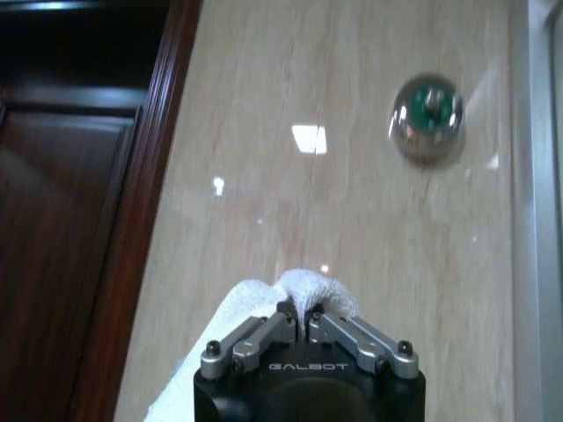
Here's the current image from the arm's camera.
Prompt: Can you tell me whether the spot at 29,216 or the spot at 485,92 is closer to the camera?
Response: spot at 485,92

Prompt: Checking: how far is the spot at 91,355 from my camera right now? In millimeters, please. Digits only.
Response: 424

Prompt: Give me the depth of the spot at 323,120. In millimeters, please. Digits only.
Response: 436

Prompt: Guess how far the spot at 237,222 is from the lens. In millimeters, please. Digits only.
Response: 432

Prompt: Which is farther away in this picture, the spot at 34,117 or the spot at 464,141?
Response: spot at 34,117

